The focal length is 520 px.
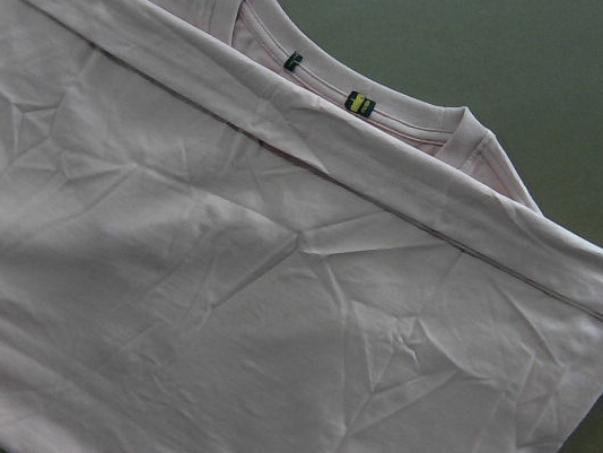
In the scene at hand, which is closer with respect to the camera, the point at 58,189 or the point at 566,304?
the point at 566,304

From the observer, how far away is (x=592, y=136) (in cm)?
30.5

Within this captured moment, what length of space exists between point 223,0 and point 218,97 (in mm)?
62

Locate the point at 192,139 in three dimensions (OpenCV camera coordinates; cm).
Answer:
(-6.8, -5.5, 32.8)

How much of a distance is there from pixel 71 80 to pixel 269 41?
0.429ft

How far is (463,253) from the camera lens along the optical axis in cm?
31.5

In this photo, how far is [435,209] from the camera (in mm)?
313

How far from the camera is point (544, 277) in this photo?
1.009ft

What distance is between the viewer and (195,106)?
1.085 ft

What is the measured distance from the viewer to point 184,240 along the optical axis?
32.4cm

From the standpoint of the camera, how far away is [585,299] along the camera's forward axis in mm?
304

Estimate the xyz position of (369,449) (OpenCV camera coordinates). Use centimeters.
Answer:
(4.1, 13.4, 31.6)

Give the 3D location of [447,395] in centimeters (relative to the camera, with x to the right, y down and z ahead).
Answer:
(8.8, 10.2, 31.4)

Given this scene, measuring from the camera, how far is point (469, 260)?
12.42 inches

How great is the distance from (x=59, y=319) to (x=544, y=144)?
0.320 metres

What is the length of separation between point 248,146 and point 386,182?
88 mm

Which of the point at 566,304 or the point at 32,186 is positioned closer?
the point at 566,304

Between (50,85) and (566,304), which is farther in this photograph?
(50,85)

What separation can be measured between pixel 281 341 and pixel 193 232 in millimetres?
87

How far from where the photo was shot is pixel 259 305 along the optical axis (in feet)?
1.070

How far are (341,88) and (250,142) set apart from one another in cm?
6.6
